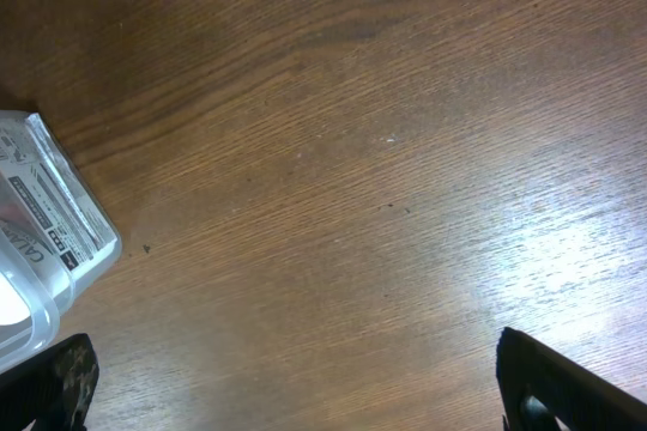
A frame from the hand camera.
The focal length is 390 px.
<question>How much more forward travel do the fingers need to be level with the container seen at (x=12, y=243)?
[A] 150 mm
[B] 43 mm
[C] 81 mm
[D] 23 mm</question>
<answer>[C]</answer>
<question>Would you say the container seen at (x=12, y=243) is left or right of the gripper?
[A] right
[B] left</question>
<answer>[B]</answer>
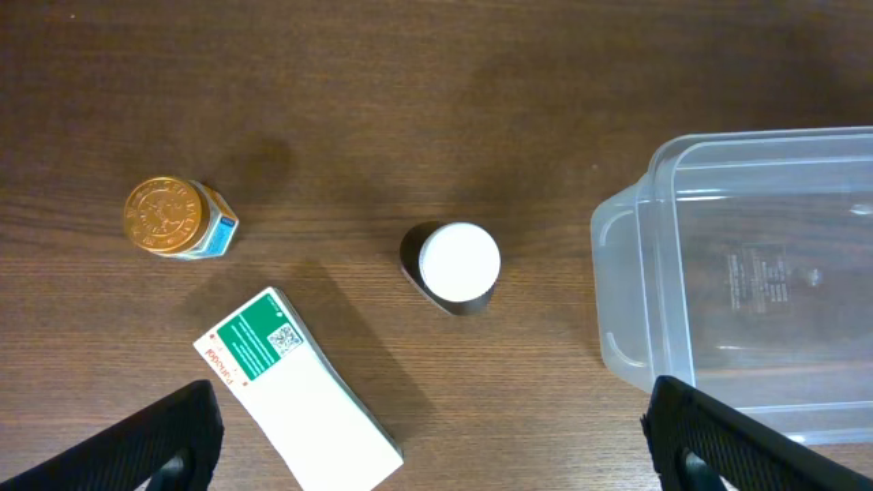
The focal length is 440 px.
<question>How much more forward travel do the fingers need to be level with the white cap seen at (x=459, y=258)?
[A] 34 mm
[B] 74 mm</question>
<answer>[B]</answer>
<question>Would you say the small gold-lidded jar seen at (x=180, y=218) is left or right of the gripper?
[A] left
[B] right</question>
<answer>[A]</answer>
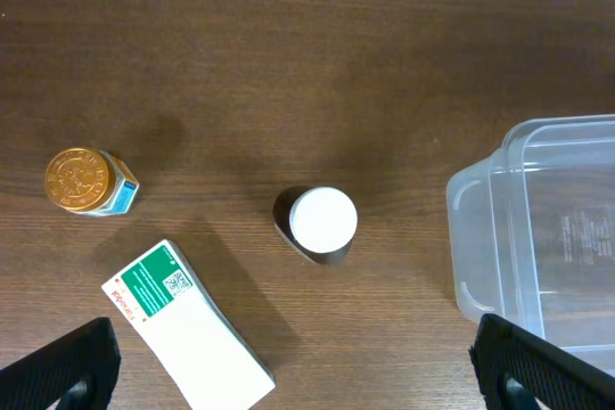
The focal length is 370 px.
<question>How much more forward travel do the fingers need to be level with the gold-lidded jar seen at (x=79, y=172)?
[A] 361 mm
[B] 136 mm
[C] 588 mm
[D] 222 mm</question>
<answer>[B]</answer>
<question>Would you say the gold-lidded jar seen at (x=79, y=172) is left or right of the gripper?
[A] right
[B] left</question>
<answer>[B]</answer>
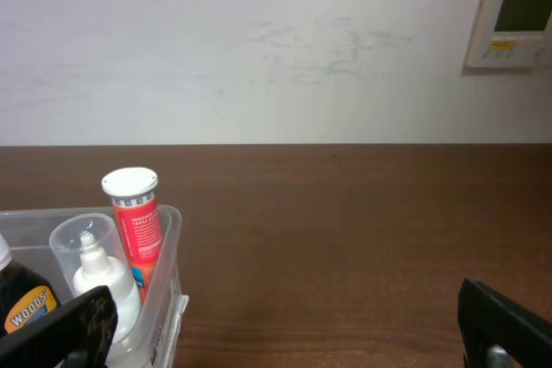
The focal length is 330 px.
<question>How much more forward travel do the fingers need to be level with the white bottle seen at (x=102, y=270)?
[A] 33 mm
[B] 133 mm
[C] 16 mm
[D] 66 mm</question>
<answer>[D]</answer>
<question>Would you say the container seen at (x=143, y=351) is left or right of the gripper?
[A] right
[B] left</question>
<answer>[B]</answer>
